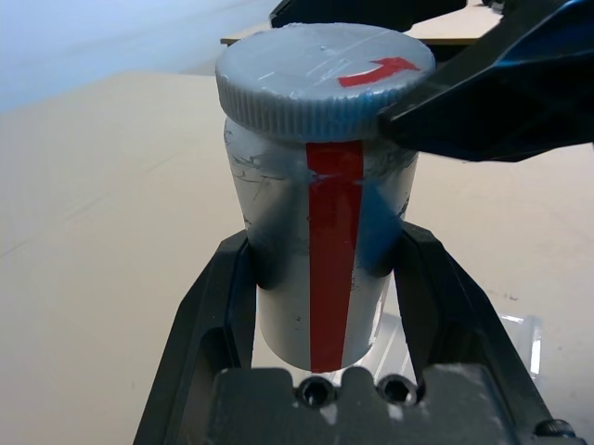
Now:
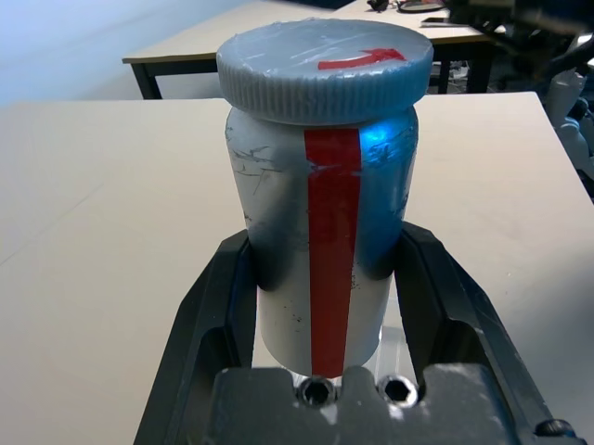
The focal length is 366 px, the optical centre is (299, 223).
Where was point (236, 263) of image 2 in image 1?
on the gripper
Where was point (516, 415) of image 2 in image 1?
on the gripper
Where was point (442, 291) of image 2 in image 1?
on the gripper
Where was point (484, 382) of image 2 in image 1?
on the gripper
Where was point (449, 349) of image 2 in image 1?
on the gripper
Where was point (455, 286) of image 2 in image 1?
on the gripper
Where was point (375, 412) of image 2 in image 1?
on the gripper
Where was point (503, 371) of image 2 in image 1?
on the gripper
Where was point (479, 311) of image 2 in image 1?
on the gripper
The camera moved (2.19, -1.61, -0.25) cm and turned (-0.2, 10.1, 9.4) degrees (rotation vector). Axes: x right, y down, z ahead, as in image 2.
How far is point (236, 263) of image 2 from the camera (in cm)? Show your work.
Match in image 1: it moves with the camera, so can't triangulate
Estimated depth ≈ 9.8 cm
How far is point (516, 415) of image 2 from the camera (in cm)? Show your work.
Match in image 1: it moves with the camera, so can't triangulate
Estimated depth ≈ 6.0 cm
